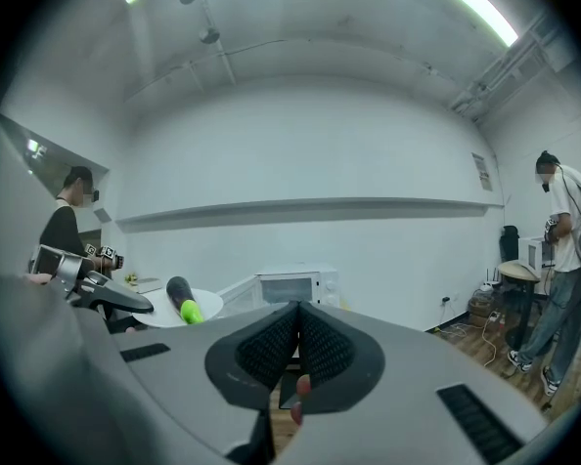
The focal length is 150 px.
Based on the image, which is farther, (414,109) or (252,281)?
(414,109)

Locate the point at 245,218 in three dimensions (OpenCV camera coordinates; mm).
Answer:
(-401, -124, 1271)

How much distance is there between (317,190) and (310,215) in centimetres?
23.1

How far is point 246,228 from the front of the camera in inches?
49.71

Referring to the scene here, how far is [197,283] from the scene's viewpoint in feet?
4.12

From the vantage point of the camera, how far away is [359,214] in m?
1.22

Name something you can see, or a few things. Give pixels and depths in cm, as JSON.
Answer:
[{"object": "eggplant", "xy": [181, 299], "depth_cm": 17.2}]

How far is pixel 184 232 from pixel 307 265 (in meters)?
1.22

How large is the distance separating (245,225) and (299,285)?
0.69m

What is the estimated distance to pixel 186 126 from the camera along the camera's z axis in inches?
48.31

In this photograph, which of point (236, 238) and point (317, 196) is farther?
point (236, 238)

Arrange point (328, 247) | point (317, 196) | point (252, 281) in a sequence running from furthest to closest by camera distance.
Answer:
point (328, 247), point (317, 196), point (252, 281)

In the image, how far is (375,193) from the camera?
1.07m

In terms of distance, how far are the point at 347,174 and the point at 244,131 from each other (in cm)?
100.8

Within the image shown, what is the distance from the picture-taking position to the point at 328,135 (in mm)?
1125

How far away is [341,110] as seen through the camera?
1138 millimetres

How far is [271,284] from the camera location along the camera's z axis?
38.51 inches

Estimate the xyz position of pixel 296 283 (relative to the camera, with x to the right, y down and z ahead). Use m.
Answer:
(0.042, 0.349, 0.974)
